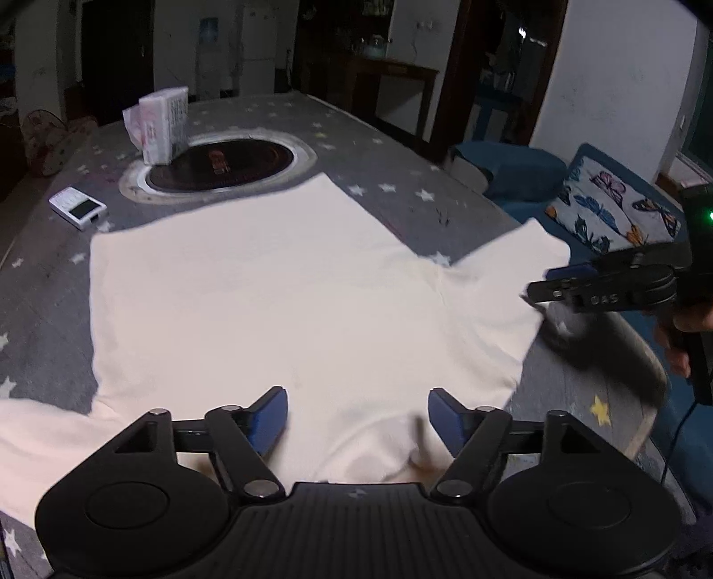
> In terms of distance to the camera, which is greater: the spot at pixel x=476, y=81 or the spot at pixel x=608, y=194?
the spot at pixel x=476, y=81
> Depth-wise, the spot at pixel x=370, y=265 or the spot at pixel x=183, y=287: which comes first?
the spot at pixel x=183, y=287
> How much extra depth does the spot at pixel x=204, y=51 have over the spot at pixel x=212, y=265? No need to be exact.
~272 cm
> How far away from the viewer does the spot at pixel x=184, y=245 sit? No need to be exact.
~28 cm
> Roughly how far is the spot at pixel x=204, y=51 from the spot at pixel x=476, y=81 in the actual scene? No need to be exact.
~351 cm
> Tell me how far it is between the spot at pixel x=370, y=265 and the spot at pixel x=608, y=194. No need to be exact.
~150 cm
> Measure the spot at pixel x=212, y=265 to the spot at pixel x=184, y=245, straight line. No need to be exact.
~5 cm
